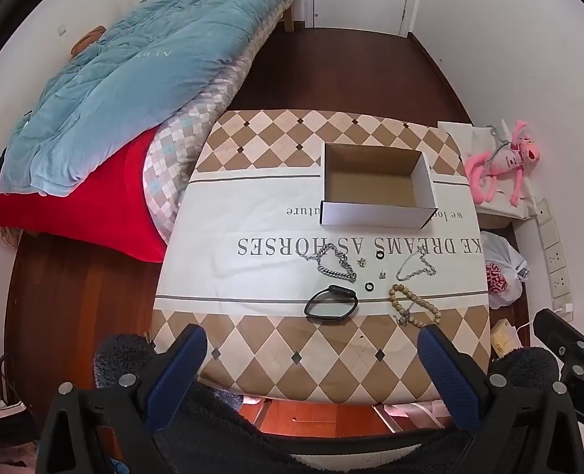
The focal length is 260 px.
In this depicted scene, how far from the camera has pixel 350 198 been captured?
0.434 m

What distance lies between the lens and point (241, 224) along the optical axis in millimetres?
430

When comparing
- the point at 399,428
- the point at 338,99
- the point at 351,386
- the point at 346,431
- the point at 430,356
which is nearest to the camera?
the point at 430,356

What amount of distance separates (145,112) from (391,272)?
586mm

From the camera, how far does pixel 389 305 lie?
13.98 inches

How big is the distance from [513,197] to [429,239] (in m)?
0.644

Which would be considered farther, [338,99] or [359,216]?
[338,99]

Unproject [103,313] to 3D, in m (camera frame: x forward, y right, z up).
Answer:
(0.817, -0.793, -0.299)

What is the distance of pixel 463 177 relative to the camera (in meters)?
0.446

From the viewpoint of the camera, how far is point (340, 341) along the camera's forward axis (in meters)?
0.340

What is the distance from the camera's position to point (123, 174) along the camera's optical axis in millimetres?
454

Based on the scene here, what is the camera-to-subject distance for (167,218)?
508mm

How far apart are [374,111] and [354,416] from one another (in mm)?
1359

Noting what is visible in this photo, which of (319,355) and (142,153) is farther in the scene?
(142,153)

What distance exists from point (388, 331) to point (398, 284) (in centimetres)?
7.6

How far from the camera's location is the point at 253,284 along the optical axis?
385 mm

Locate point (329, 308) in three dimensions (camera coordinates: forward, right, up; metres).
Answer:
(0.361, 0.054, -0.104)
